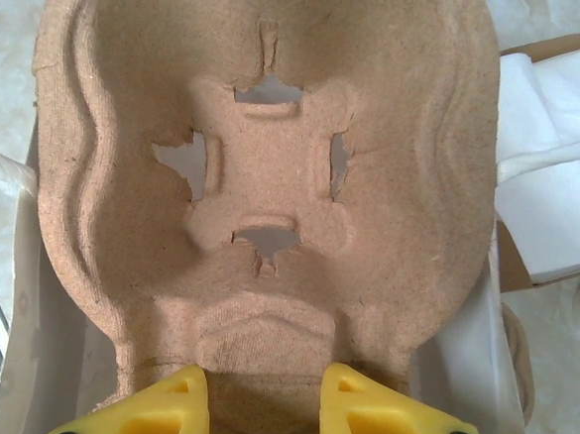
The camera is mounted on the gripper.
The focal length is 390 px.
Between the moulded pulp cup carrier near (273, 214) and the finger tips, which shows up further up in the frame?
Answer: The moulded pulp cup carrier near (273, 214) is further up in the frame.
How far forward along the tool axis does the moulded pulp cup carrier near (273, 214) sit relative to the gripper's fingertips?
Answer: Projected onto the approach axis, the distance from the fingertips to the moulded pulp cup carrier near (273, 214) comes to 5.2 cm.
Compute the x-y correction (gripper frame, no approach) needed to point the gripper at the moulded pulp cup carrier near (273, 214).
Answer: Aligning the claw with the moulded pulp cup carrier near (273, 214) in the tool frame takes 0.3 cm to the right and 2.4 cm up.
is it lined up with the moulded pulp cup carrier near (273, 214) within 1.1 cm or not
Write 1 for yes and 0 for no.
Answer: 0
